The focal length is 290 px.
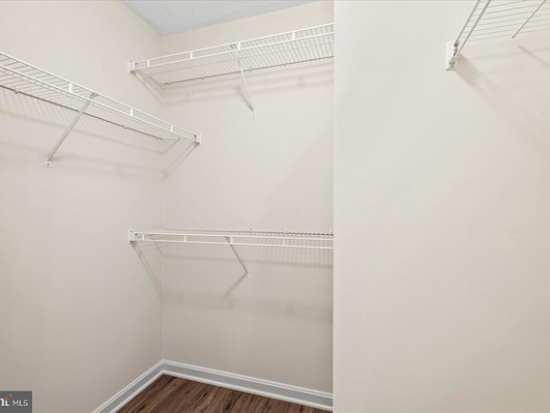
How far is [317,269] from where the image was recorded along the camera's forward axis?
1.75 m

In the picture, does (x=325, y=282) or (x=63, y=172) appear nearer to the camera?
(x=63, y=172)

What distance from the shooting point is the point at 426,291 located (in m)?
1.06

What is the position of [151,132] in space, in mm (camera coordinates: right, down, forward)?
(-832, -494, 1926)

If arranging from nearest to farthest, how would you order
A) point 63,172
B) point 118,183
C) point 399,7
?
1. point 399,7
2. point 63,172
3. point 118,183

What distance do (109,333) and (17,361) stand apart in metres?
0.46

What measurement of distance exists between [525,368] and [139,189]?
6.76 feet

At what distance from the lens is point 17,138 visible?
122 centimetres

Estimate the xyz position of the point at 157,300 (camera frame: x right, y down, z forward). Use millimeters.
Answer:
(-837, 665, 2034)

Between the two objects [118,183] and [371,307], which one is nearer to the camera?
[371,307]

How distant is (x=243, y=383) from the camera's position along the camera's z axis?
1883 mm

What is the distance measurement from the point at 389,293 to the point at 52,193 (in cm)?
157

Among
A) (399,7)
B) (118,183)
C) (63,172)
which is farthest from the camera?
(118,183)

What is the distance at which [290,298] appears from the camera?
181 cm

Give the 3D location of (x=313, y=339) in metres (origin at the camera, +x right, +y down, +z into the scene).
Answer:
(0.24, 0.81, 1.76)

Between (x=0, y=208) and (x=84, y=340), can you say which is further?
(x=84, y=340)

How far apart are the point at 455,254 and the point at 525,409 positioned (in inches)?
21.6

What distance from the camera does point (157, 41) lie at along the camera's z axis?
201 cm

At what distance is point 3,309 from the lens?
3.86 feet

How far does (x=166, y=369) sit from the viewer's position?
2.06 metres

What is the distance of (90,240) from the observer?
5.06ft

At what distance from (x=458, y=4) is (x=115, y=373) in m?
2.43

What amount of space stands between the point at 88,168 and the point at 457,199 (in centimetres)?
174
